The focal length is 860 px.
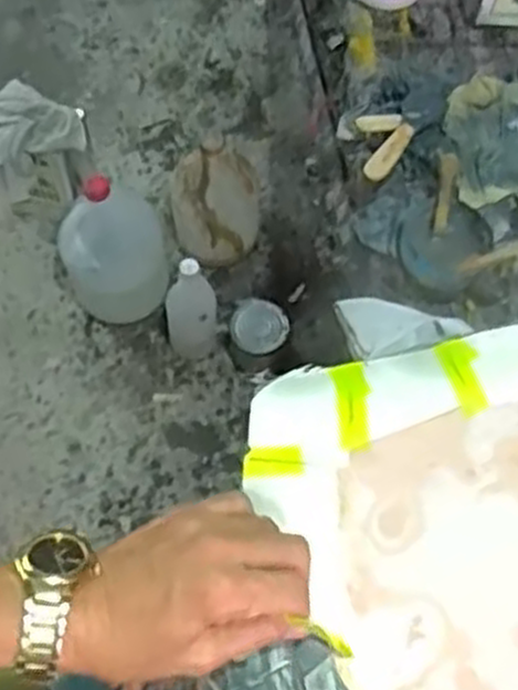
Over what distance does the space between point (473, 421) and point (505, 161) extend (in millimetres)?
364

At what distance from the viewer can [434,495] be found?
503 millimetres

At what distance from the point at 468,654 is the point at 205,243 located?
1.114 m

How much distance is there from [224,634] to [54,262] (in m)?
1.246

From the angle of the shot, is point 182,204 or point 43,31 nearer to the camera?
point 182,204

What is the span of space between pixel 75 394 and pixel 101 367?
0.205 ft

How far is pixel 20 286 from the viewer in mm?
1586

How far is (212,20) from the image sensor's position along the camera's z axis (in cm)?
189.0

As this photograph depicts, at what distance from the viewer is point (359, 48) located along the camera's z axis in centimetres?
89.5

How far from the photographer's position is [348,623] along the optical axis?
0.474 metres

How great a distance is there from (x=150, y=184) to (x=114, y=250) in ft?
1.181

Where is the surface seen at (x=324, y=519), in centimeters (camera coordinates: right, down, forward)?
(3.7, 9.8, 49.5)

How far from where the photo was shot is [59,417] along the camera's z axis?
1470 mm

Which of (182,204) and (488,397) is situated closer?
(488,397)

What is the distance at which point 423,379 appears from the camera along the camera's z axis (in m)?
0.537

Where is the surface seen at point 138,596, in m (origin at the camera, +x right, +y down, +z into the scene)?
(-0.055, 0.115, 0.410)

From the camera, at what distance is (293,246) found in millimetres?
1642

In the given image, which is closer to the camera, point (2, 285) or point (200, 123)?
point (2, 285)

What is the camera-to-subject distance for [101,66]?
71.99 inches

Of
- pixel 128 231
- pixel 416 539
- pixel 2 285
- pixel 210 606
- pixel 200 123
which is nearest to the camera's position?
pixel 210 606

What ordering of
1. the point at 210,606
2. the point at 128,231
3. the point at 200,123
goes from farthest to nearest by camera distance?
the point at 200,123 > the point at 128,231 > the point at 210,606

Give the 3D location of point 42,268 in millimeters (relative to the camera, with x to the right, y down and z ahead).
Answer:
(-397, -142, 1590)

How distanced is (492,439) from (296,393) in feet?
0.397
